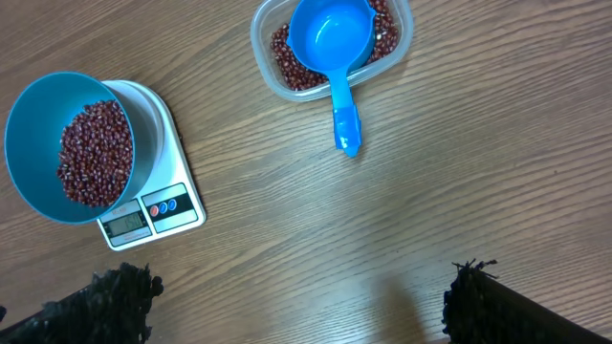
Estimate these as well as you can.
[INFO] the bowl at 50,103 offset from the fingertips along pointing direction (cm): 29.4
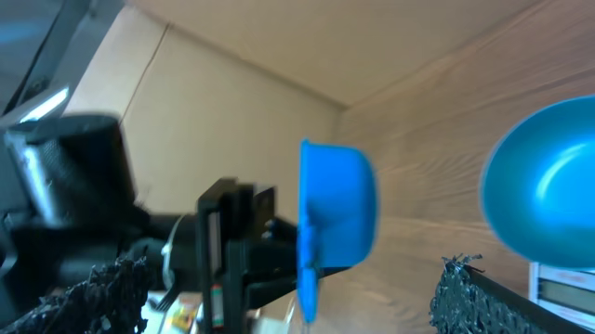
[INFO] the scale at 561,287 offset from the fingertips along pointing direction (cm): 17.3
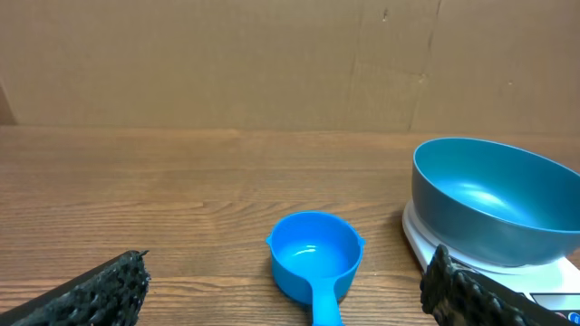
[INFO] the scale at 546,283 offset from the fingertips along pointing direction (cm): 12.9
